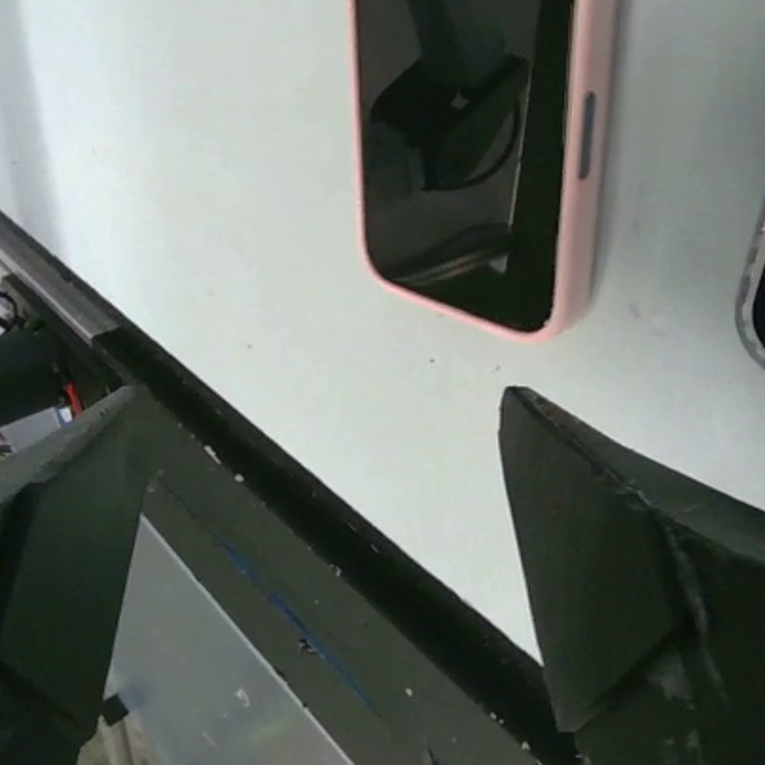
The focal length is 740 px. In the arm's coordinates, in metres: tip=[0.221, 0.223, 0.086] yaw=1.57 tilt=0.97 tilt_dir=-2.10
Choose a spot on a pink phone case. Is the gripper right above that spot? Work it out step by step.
Pink phone case: pixel (586, 12)
Going straight down, the gripper lands at: (526, 311)
Gap right in the picture: about 0.006 m
Gap up in the picture: about 0.070 m
Picture right, in the arm's axes = (cos(yaw), sin(yaw)) = (cos(1.57), sin(1.57)) = (0.001, 1.000)
Picture up, in the arm's axes = (-sin(yaw), cos(yaw)) = (-1.000, 0.001)
Move = gap right * picture right + gap up * picture up = 0.006 * (0.001, 1.000) + 0.070 * (-1.000, 0.001) = (-0.070, 0.006) m
New position = tip + move = (0.221, 0.223) + (-0.070, 0.006) = (0.151, 0.229) m
Distance to move = sqrt((-0.070)^2 + 0.006^2) = 0.070 m
Lined up (within 0.02 m)? 0.070 >= 0.02, so no
